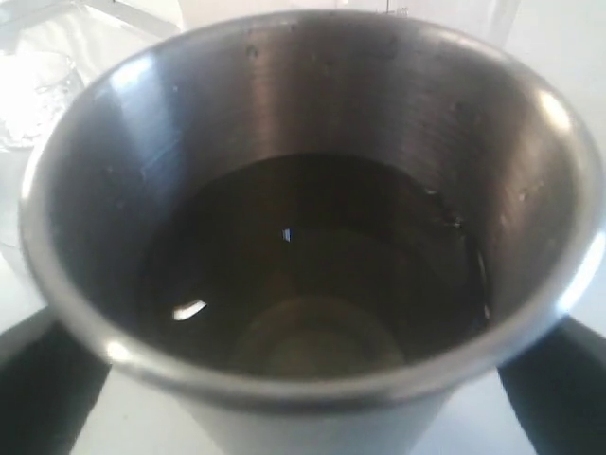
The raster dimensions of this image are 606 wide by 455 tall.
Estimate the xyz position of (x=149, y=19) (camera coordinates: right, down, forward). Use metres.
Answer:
(-0.121, -0.149, 0.374)

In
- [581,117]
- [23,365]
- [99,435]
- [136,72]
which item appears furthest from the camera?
[581,117]

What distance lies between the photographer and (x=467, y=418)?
158 millimetres

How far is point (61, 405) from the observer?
8.3 centimetres

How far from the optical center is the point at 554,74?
31.2 centimetres

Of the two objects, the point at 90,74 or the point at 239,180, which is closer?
the point at 239,180

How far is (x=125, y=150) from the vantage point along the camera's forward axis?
0.105 meters

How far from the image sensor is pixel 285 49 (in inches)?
4.65

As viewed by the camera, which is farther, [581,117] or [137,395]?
[581,117]

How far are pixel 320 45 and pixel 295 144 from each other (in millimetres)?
31

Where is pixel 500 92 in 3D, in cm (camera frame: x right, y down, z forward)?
(4.0, -2.3, 9.4)

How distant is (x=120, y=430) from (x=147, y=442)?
11 millimetres

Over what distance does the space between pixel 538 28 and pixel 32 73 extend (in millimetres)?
344

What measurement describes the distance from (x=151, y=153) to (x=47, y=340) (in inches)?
1.98

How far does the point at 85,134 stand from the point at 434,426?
0.139 meters

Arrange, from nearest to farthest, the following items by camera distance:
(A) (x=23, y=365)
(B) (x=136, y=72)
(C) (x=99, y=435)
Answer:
(A) (x=23, y=365) < (B) (x=136, y=72) < (C) (x=99, y=435)

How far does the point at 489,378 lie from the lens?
6.65 inches

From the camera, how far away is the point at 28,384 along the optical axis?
2.93 inches

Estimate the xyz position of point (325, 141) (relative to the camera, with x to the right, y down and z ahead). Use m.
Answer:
(0.007, -0.019, 0.137)

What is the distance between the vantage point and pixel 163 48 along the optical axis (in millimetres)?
107

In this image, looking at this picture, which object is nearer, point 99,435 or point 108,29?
point 99,435

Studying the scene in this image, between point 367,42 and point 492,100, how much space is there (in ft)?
0.110

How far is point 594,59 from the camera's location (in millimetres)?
324
